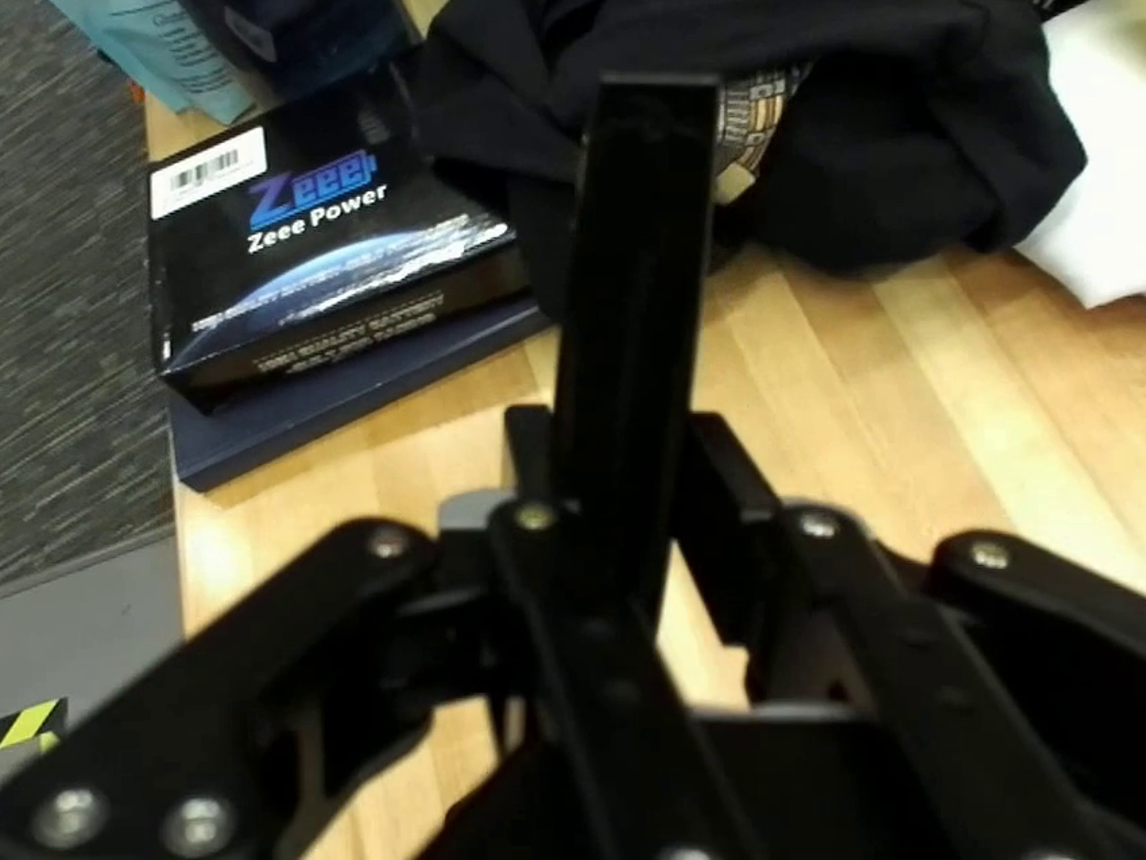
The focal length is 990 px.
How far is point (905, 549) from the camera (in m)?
0.334
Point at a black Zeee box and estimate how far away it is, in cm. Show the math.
Position in the image: (321, 248)
Endpoints: (151, 292), (445, 181)
Apparent size = sqrt((445 - 151)^2 + (292 - 181)^2) = 314 px
Physical size ≈ 14.6 cm
Depth = focal length * physical size / apparent size = 990 * 14.6 / 314 = 46.0 cm
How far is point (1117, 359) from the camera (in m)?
0.338
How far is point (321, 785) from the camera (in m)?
0.104
